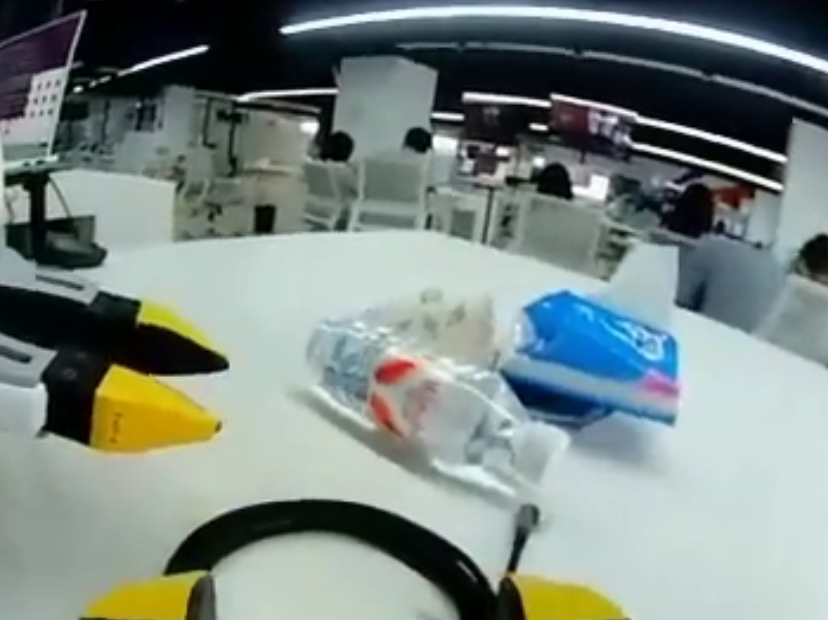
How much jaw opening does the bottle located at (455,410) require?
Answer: 5.3cm
